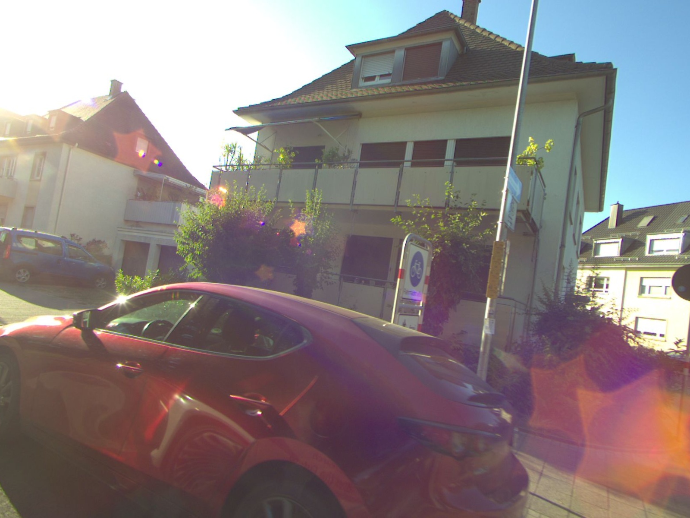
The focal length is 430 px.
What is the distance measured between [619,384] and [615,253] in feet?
120

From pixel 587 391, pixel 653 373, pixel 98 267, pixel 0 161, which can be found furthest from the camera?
pixel 0 161

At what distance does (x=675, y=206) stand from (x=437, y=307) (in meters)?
41.4

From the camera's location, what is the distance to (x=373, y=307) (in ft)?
32.5

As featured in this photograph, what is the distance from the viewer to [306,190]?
37.0 ft

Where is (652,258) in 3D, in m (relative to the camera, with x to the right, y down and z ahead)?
(24.47, 0.01, 34.32)

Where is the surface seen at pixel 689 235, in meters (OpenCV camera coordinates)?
(26.33, -1.72, 33.10)

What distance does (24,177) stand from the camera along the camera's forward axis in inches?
980

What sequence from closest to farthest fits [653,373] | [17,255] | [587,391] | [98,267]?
[587,391]
[653,373]
[17,255]
[98,267]

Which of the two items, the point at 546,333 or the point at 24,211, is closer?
the point at 546,333

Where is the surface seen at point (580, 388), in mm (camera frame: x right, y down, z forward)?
(3580, 1896, 6495)

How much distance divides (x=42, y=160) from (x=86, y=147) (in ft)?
9.92

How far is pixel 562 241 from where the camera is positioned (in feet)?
34.1

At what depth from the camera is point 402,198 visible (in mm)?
9849

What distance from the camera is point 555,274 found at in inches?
394

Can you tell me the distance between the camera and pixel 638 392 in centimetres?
737

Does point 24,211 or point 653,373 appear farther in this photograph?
point 24,211

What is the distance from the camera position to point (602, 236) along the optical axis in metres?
42.2

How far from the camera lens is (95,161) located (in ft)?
80.8

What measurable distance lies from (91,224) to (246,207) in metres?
19.2

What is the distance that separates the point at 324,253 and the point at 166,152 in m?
24.7

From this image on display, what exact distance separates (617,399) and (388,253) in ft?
21.5

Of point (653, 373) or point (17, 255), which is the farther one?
point (17, 255)
